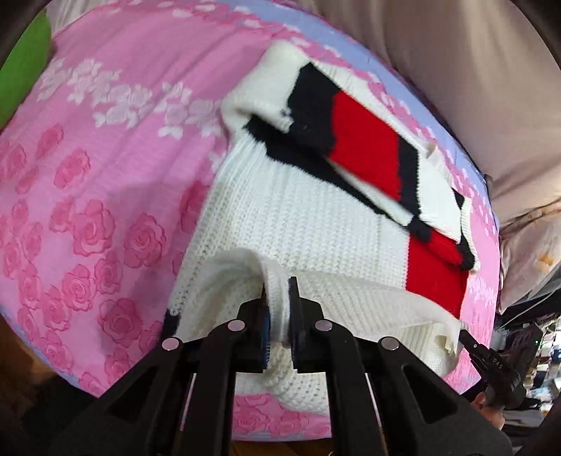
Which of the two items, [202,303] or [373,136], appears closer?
[202,303]

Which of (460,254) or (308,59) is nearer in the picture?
(308,59)

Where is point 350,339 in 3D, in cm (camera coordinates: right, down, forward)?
(2.4, 3.8, 6.3)

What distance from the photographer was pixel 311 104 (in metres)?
0.177

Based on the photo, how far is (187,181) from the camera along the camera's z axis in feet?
0.460

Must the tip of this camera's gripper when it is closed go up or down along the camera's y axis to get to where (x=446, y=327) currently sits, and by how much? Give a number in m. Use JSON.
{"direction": "down", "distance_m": 0.073}

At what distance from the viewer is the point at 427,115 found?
41.0 cm

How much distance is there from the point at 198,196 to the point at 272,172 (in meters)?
0.061

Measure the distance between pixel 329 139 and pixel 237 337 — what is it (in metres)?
0.168

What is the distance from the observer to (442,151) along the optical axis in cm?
38.3

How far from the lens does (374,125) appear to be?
220 mm

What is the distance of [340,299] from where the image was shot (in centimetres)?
14.5

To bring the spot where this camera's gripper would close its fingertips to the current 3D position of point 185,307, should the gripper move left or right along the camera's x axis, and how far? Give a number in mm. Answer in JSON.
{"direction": "left", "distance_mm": 55}

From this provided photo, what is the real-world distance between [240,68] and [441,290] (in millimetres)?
392

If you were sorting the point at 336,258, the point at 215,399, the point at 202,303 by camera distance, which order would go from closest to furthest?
the point at 215,399 → the point at 202,303 → the point at 336,258

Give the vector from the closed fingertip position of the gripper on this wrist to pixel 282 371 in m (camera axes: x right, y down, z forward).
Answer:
(0.001, 0.042, -0.034)

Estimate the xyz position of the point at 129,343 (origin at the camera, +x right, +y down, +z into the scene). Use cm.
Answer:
(-9.6, 7.3, 9.7)

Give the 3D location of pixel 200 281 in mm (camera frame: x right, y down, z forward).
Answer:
(-46, 31, 115)

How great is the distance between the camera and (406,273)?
208mm

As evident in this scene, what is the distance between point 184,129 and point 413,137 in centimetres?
36.5

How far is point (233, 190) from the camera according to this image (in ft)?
0.485

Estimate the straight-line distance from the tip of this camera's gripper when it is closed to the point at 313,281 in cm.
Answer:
2.9

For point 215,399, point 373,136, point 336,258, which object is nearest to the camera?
point 215,399

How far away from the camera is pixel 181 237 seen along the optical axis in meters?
0.130

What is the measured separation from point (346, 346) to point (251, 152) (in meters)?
0.146

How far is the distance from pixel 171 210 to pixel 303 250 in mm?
98

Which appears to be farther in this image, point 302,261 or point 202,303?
point 302,261
